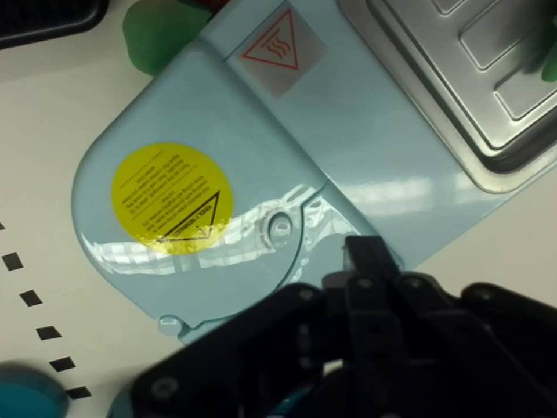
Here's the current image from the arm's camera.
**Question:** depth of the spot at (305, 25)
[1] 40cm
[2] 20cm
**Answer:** [2]

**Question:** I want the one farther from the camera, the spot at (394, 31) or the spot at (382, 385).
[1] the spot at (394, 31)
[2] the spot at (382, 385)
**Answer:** [1]

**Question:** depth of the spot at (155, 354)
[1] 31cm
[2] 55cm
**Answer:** [2]

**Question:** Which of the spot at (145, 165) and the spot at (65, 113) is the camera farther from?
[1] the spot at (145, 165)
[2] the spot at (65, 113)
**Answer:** [2]

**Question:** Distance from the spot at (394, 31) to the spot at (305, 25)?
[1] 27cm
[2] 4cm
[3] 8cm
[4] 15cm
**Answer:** [2]

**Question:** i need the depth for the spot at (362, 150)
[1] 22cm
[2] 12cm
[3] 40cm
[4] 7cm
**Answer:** [1]

